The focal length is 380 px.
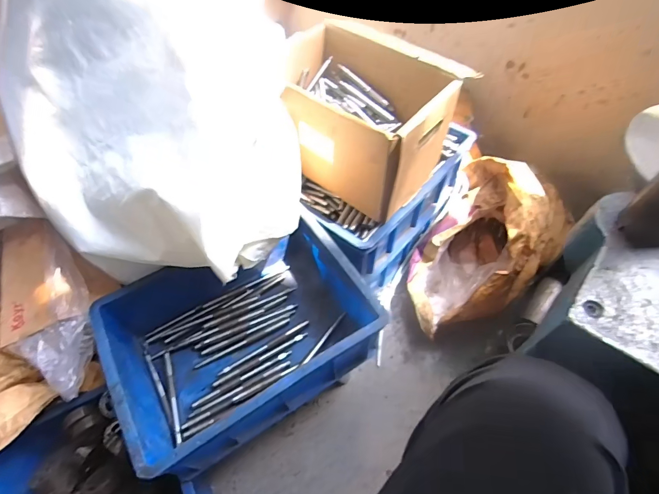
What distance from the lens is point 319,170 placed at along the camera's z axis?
710 mm

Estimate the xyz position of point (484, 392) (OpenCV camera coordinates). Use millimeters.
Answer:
(140, 132, 340)

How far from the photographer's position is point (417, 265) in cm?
89.3

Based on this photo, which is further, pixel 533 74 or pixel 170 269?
pixel 533 74

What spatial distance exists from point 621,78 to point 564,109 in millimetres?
127

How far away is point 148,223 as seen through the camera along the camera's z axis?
0.523 metres

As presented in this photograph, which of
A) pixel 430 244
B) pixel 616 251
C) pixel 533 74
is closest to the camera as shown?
pixel 616 251

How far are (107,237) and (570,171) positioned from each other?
3.603 feet

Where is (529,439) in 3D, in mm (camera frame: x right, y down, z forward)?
(159, 154, 300)

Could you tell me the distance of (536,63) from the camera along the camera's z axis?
95.2cm

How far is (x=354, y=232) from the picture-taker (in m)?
0.696

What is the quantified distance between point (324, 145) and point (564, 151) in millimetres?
738

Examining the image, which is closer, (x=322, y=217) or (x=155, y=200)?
(x=155, y=200)

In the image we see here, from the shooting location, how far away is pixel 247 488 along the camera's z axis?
2.314ft

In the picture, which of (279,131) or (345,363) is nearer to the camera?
(279,131)

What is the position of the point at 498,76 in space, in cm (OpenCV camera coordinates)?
(46.3, -46.7, 103.1)

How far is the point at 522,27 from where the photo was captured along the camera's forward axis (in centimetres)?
92.6

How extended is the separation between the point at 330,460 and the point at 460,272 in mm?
503

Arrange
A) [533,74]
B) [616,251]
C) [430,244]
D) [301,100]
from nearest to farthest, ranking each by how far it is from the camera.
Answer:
[616,251]
[301,100]
[430,244]
[533,74]

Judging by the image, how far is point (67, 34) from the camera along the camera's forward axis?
20.77 inches

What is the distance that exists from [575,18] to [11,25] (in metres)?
1.078

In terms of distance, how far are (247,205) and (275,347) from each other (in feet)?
0.942

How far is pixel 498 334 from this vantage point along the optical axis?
32.99 inches
